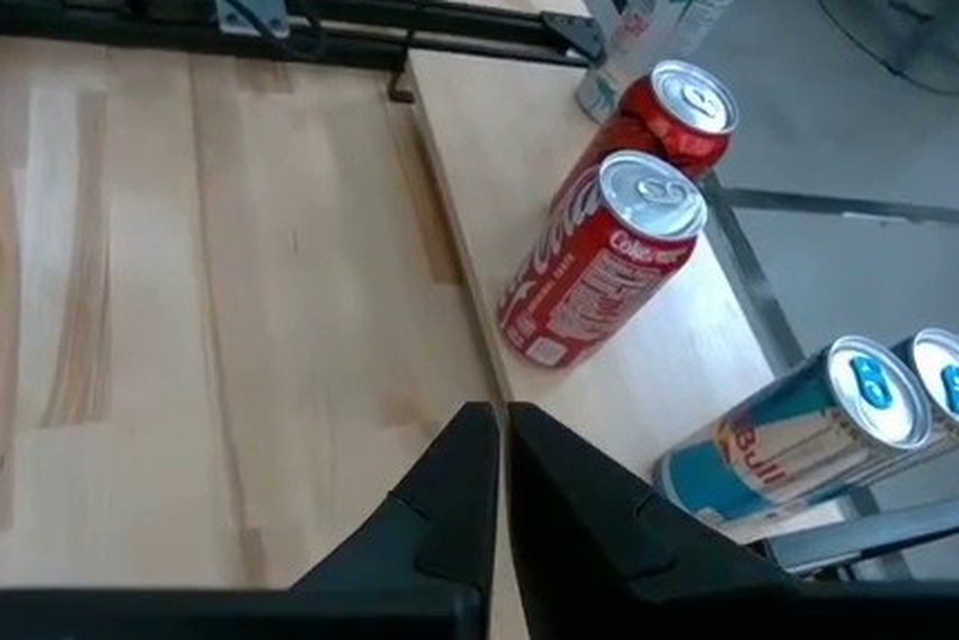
**As seen in the frame, should the red can at (614, 246) be carried up or down to reach the blue-topped can at (832, 422)?**
down

**With the red can at (614, 246) as reference, answer right or left: where is the blue-topped can at (832, 422) in the image?**
right

**Is the red can at (614, 246) narrow enough for the jaws at an opening of 9.4 cm?**
Yes

